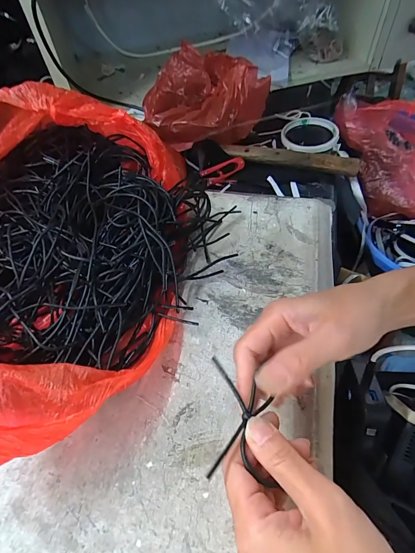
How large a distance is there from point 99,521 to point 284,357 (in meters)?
0.177

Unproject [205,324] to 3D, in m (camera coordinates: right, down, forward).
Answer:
(-0.002, 0.046, 0.317)

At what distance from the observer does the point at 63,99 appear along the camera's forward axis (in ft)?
1.126

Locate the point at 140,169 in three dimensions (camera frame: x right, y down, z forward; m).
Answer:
(-0.081, -0.131, 0.403)

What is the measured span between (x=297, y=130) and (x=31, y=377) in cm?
51.0

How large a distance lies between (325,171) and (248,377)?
0.351m

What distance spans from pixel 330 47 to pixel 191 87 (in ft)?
0.965

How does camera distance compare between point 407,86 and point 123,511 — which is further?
point 407,86

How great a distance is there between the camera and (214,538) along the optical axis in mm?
223

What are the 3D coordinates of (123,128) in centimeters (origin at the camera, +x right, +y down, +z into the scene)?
(-9.3, -16.6, 36.8)

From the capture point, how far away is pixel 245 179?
1.543 ft

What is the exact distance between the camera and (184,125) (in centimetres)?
44.6

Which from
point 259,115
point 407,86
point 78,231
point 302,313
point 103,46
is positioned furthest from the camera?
point 407,86

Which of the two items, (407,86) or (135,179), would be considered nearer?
(135,179)

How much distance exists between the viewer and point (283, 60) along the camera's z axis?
24.46 inches

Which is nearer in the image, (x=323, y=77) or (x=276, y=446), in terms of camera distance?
(x=276, y=446)

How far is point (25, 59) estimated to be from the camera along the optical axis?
62.3 cm

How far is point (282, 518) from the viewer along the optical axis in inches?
6.49

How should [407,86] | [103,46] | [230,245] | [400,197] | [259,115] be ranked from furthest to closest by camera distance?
[407,86] > [103,46] > [400,197] > [259,115] > [230,245]

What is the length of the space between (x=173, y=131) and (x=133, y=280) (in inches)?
9.94

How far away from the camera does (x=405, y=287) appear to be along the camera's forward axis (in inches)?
9.30

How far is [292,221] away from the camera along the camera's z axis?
0.387 meters

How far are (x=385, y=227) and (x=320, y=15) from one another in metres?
0.385
